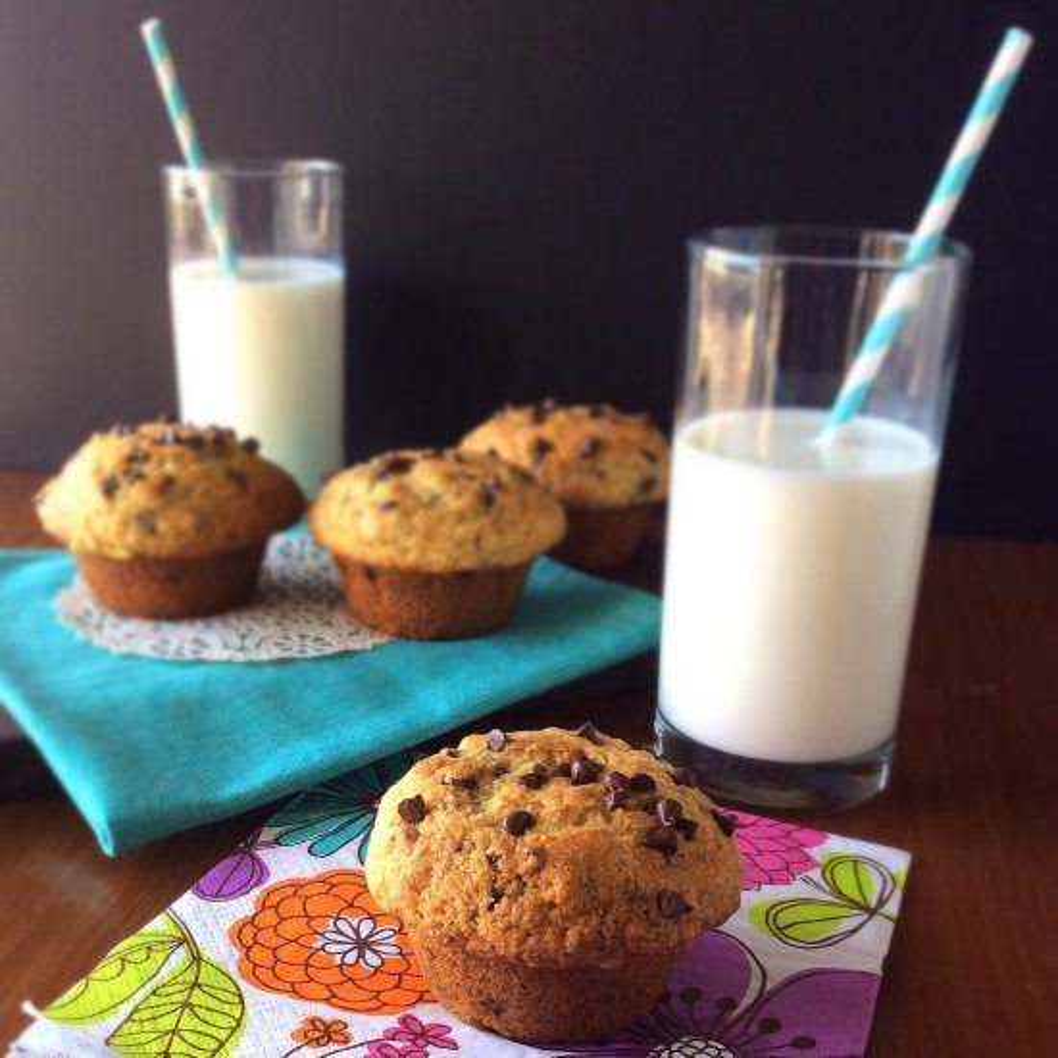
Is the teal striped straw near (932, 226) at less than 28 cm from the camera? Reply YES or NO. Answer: NO.
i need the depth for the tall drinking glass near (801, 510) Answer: Approximately 47.9 cm.
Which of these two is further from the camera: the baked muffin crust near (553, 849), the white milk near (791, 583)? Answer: The white milk.
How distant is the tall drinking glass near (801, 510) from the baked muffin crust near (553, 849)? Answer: Approximately 12.0 cm.
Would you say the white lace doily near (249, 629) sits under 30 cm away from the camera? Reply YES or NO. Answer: NO.
